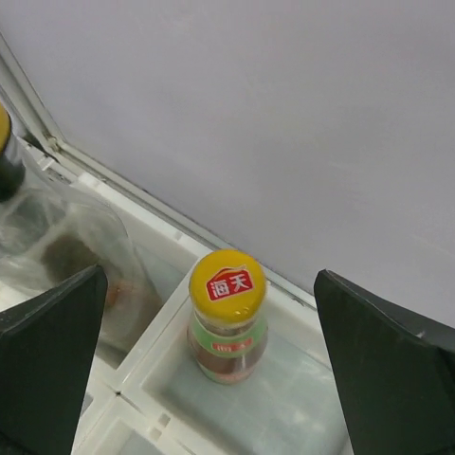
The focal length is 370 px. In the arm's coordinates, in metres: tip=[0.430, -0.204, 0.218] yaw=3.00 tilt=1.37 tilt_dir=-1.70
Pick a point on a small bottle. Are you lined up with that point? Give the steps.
Small bottle: at (227, 286)
Going straight down, the gripper lands at: (208, 286)
Offset right in the image ≈ 0.008 m
Offset up in the image ≈ 0.000 m
Image right, in the arm's axes = (cos(yaw), sin(yaw)) = (cos(3.00), sin(3.00)) = (-0.990, 0.141)
Image up, in the arm's axes = (-sin(yaw), cos(yaw)) = (-0.141, -0.990)
Move = offset right × image right + offset up × image up = 0.008 × (-0.990, 0.141) + 0.000 × (-0.141, -0.990) = (-0.008, 0.001) m
Target = tip + move = (0.430, -0.204) + (-0.008, 0.001) = (0.422, -0.203) m
Distance to move = √((-0.008)² + 0.001²) = 0.008 m
Lined up (within 0.02 m)? 0.008 < 0.02, so yes
